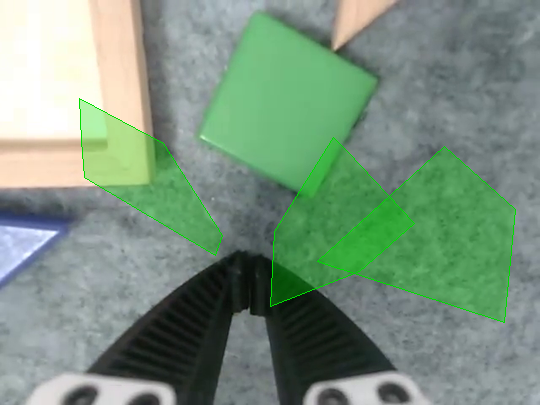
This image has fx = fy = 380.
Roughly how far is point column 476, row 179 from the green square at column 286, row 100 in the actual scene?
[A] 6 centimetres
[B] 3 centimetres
[A] 6 centimetres
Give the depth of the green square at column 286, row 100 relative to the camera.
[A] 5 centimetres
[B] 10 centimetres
[B] 10 centimetres
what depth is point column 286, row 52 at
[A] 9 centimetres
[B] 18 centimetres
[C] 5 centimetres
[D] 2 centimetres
[A] 9 centimetres
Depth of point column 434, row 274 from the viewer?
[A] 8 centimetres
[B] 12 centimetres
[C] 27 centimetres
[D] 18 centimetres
[B] 12 centimetres
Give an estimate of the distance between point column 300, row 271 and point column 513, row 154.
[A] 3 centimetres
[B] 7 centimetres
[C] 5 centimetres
[B] 7 centimetres
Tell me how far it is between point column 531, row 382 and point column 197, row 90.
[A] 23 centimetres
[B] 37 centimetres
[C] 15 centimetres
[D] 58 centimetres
[C] 15 centimetres
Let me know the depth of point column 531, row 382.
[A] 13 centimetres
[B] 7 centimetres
[A] 13 centimetres
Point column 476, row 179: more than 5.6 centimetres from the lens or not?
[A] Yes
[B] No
[A] Yes
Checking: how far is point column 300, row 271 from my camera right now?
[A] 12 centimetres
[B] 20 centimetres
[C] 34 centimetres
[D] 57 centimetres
[A] 12 centimetres
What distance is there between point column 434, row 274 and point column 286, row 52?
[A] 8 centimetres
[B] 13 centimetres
[A] 8 centimetres
